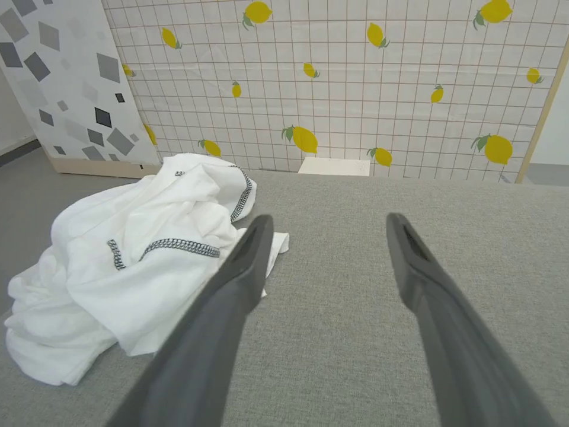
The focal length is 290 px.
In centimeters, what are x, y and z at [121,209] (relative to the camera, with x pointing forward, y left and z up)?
(24.7, 13.0, 0.4)

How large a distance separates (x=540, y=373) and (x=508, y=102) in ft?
2.569

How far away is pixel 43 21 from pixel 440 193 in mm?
1232

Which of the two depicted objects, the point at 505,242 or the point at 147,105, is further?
the point at 147,105

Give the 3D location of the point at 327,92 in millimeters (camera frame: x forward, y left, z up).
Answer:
(819, -123, 352)

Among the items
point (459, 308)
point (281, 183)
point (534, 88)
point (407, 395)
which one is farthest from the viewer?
point (534, 88)

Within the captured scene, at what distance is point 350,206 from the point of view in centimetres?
35.6

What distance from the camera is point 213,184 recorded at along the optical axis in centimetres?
26.9

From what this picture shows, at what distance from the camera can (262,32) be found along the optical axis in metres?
0.772

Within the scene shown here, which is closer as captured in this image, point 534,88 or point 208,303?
point 208,303

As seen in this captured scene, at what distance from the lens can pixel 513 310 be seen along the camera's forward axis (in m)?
0.215

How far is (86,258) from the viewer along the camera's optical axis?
0.657 feet

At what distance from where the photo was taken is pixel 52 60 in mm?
989

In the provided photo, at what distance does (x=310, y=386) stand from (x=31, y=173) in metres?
1.724

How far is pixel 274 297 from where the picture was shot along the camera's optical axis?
0.259 meters

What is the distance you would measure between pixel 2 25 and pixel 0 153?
29.26 inches

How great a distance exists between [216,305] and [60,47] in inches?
49.14

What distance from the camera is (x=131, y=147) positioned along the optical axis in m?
1.141

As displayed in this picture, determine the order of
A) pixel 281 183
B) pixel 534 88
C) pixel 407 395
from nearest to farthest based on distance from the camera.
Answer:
pixel 407 395 < pixel 281 183 < pixel 534 88

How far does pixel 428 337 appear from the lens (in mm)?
74

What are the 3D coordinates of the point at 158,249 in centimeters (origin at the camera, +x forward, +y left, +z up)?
(20.5, 8.4, -2.4)

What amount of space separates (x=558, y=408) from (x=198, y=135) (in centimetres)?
106.4

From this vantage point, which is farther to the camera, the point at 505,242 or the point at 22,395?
the point at 505,242
